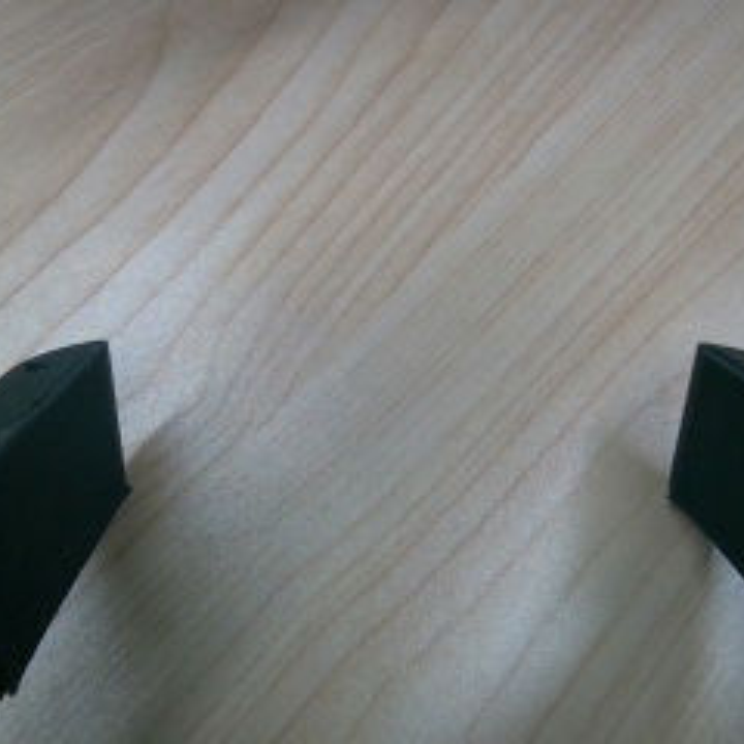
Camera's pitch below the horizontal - 64°
